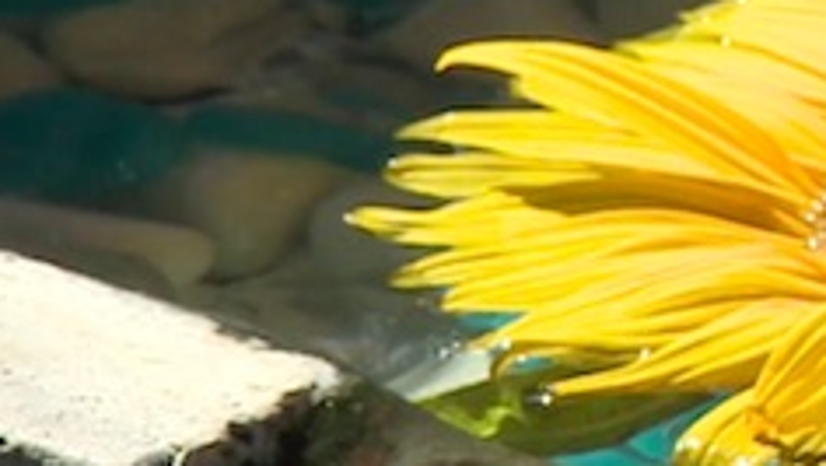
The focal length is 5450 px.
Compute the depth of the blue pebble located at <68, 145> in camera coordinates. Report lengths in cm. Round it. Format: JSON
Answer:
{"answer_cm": 56}
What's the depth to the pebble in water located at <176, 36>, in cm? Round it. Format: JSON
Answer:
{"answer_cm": 58}
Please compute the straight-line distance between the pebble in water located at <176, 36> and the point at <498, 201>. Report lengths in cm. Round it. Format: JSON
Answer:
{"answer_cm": 7}
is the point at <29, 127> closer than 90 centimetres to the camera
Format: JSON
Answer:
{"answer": true}
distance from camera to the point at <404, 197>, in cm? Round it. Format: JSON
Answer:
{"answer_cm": 54}
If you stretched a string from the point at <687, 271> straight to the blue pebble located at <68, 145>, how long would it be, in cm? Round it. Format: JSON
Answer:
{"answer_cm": 9}
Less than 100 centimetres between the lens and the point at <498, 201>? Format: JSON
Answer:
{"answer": true}
